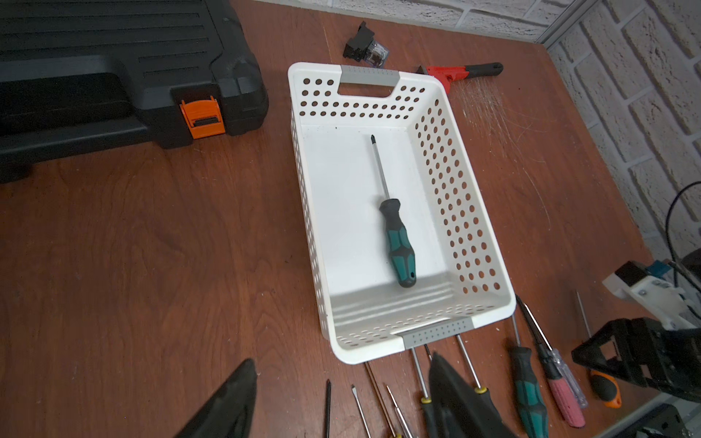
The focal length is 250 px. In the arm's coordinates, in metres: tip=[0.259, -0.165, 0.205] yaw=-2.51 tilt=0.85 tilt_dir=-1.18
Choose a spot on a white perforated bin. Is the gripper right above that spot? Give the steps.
White perforated bin: pixel (378, 318)
Spot straight below the gripper: (296, 340)
Error right in the picture ≈ 0.097 m
Error up in the picture ≈ 0.021 m
Picture right, in the arm's axes = (cos(yaw), sin(yaw)) = (cos(-2.51), sin(-2.51)) = (-0.807, -0.590)
Picture up, in the arm's axes = (-sin(yaw), cos(yaw)) = (0.590, -0.807)
Move = error right · picture right + error up · picture up = 0.097 · (-0.807, -0.590) + 0.021 · (0.590, -0.807) = (-0.066, -0.074) m
Goal = tip + move = (0.259, -0.165) + (-0.066, -0.074) = (0.193, -0.239) m
Distance to move = √((-0.066)² + (-0.074)²) = 0.099 m
Lined up (within 0.02 m)? 0.099 ≥ 0.02, so no
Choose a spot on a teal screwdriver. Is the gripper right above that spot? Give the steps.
Teal screwdriver: pixel (402, 260)
Spot straight below the gripper: (296, 340)
Error right in the picture ≈ 0.119 m
Error up in the picture ≈ 0.081 m
Picture right, in the arm's axes = (cos(yaw), sin(yaw)) = (cos(-2.51), sin(-2.51)) = (-0.807, -0.590)
Picture up, in the arm's axes = (-sin(yaw), cos(yaw)) = (0.590, -0.807)
Move = error right · picture right + error up · picture up = 0.119 · (-0.807, -0.590) + 0.081 · (0.590, -0.807) = (-0.048, -0.136) m
Goal = tip + move = (0.259, -0.165) + (-0.048, -0.136) = (0.211, -0.301) m
Distance to move = √((-0.048)² + (-0.136)²) = 0.144 m
Lined up (within 0.02 m)? 0.144 ≥ 0.02, so no
